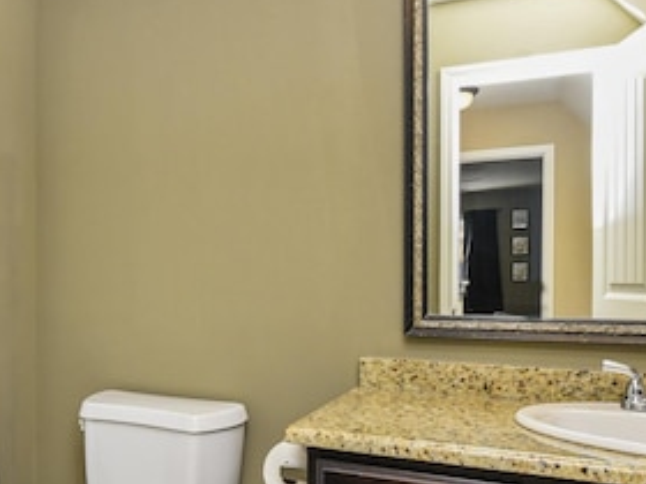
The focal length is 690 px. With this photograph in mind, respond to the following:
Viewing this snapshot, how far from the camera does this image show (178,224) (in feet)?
6.51

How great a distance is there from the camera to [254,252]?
1.92m

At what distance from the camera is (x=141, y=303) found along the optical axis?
6.60 ft

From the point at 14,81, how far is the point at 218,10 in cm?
68

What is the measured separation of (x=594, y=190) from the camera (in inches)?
66.2

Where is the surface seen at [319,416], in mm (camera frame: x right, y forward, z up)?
(-14, 1389, -347)

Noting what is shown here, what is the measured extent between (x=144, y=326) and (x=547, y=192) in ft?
3.69

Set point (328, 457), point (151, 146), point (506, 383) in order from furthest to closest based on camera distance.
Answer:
point (151, 146)
point (506, 383)
point (328, 457)

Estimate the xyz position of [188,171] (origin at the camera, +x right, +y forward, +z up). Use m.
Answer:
(-0.40, 1.98, 0.20)

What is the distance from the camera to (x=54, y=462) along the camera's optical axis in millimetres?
2068

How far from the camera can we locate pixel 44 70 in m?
2.14

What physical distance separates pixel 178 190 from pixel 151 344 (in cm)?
47

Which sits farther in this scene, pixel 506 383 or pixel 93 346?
pixel 93 346

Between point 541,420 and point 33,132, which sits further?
point 33,132

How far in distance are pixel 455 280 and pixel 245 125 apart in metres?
0.69

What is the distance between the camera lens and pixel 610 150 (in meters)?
1.67

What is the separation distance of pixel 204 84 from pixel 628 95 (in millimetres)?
1030

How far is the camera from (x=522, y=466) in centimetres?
118

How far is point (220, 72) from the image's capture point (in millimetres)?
1956

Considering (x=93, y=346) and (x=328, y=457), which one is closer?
(x=328, y=457)

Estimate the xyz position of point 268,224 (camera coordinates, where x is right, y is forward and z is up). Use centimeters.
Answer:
(-16, 191, 5)

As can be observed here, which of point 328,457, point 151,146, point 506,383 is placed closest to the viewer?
point 328,457

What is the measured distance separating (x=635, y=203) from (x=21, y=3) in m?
1.79
